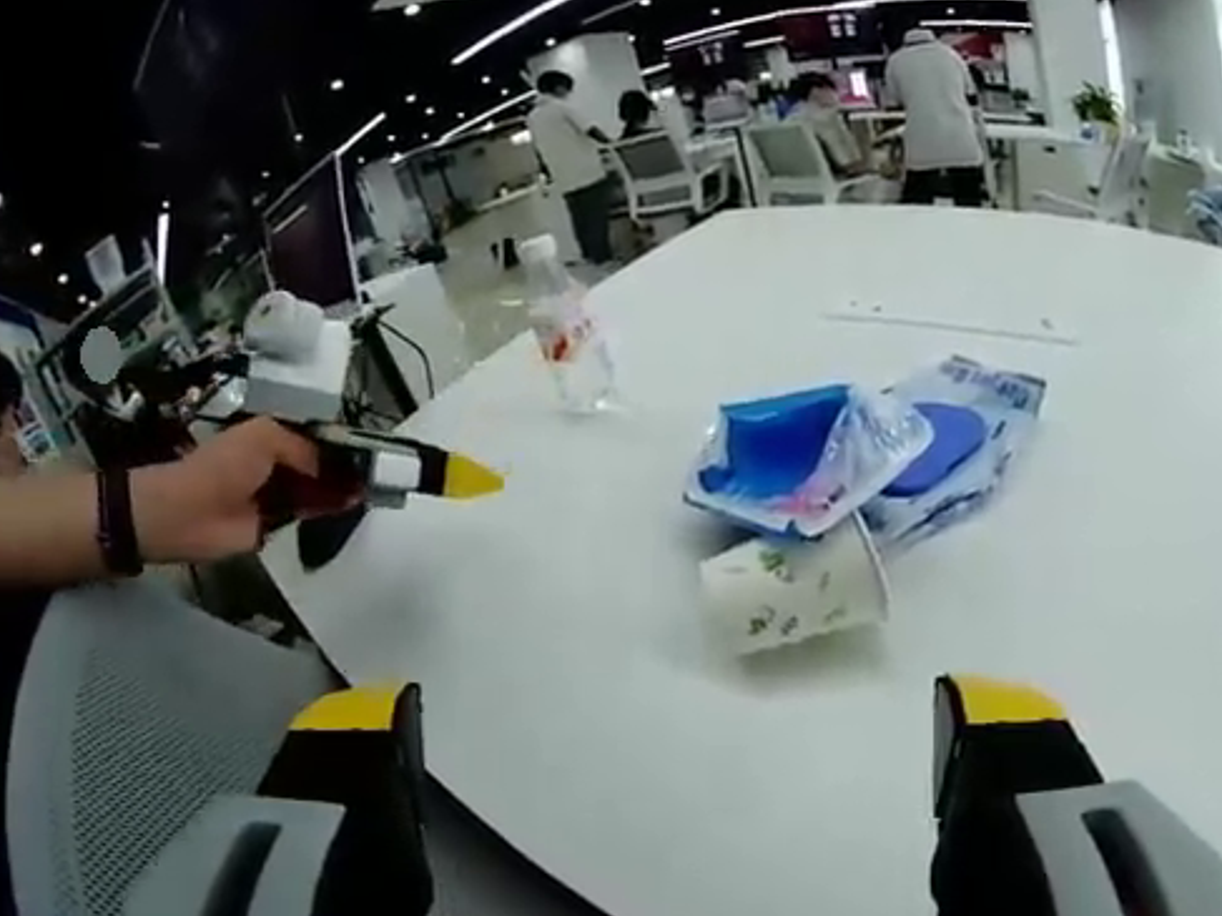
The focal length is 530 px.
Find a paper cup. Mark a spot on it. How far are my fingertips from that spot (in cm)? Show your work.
Where the fingertips would meet: pixel (718, 679), depth ≈ 12.8 cm
Paper cup: pixel (774, 596), depth ≈ 23.3 cm
Forward = object depth − fingertip depth = 23.3 − 12.8 = 10.5 cm
Right of the fingertips ≈ 3.4 cm
Down from the fingertips ≈ 0.5 cm
Straight-line distance = √(forward² + right² + down²) = √(10.5² + 3.4² + 0.5²) = 11.0 cm
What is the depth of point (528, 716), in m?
0.261
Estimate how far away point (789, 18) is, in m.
2.201
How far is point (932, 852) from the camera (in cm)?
15.6
